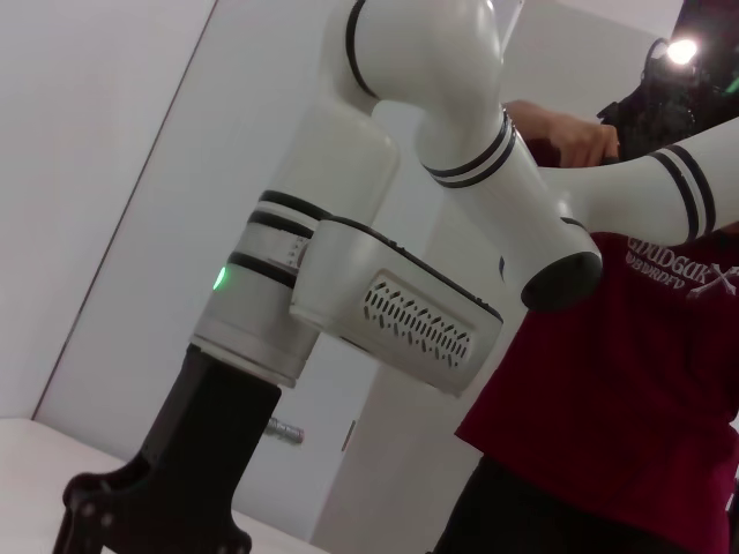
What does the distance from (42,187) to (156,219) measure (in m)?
0.193

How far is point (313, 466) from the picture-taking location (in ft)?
3.031

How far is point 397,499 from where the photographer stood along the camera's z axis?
6.180ft

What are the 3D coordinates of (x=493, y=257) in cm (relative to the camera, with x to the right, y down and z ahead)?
(35.7, -6.0, 190.7)

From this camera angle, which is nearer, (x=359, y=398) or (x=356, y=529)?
(x=359, y=398)

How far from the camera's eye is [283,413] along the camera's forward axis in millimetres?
929

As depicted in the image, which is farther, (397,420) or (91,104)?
(397,420)

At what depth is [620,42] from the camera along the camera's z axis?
6.626 feet

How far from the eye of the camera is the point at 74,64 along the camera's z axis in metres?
0.748

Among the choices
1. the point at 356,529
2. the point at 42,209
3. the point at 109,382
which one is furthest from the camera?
the point at 356,529

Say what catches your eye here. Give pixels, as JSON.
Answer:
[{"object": "red shirt", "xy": [624, 380]}]

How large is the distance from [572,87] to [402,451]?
112.7cm

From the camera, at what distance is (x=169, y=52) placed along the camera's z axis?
0.914 meters

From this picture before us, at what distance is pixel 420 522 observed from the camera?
1875 mm

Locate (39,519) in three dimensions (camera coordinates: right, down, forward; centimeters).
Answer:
(-28.1, 21.0, 61.9)

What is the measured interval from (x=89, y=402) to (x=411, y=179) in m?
0.518

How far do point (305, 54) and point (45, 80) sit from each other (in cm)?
36.9

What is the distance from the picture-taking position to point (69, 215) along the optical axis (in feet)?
2.744
